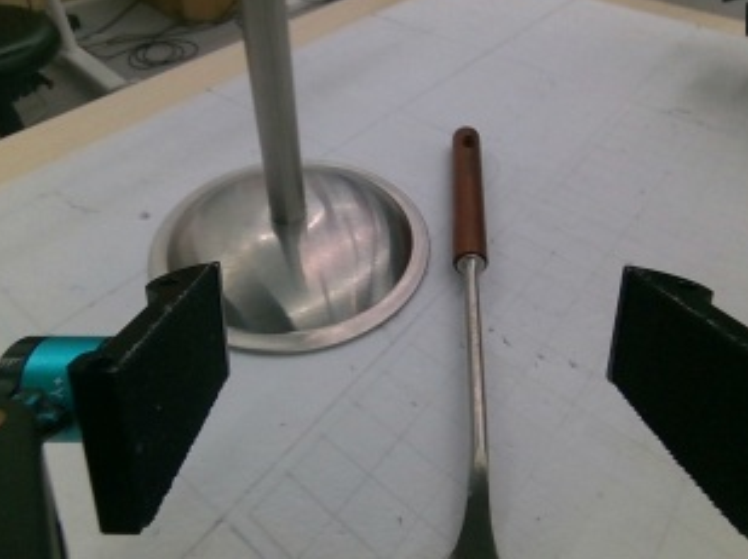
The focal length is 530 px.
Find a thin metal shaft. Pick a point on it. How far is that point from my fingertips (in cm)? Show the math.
Where the fingertips would meet: at (412, 303), depth ≈ 11.4 cm
Thin metal shaft: at (284, 160), depth ≈ 24.4 cm
Ahead = object depth − fingertip depth = 24.4 − 11.4 = 13.0 cm
Right of the fingertips ≈ -4.9 cm
Down from the fingertips ≈ -5.8 cm
Straight-line distance = √(ahead² + right² + down²) = √(13.0² + (-4.9)² + (-5.8)²) = 15.1 cm
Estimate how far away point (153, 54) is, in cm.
191.0
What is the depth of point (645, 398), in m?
0.09
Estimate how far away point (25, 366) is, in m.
0.08
